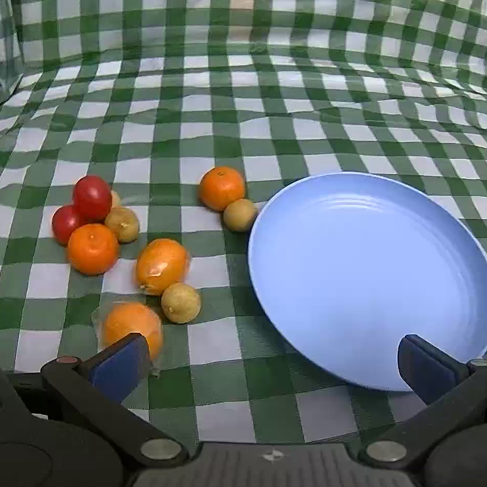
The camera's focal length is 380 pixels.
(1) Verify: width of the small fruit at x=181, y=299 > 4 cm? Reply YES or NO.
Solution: NO.
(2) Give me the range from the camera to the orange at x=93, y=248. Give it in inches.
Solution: 9.9
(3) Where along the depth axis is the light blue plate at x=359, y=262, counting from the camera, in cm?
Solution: 30.4
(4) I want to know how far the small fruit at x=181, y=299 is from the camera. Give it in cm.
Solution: 24.1
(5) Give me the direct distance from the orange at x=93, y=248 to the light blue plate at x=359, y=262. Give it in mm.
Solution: 204
